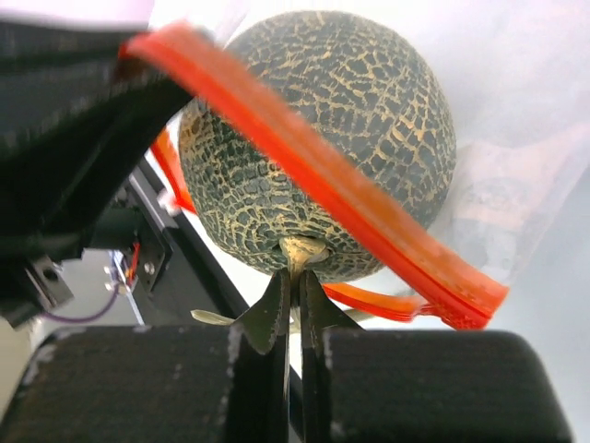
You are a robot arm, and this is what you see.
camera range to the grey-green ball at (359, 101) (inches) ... 4.9
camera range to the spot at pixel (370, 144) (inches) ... 4.9
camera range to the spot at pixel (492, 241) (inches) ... 8.0
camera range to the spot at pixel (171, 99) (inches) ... 4.7
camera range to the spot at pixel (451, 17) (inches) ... 8.9
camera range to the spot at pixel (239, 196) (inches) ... 5.3
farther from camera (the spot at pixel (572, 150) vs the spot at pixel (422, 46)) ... spot at pixel (422, 46)
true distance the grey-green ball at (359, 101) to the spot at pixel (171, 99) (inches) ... 2.5
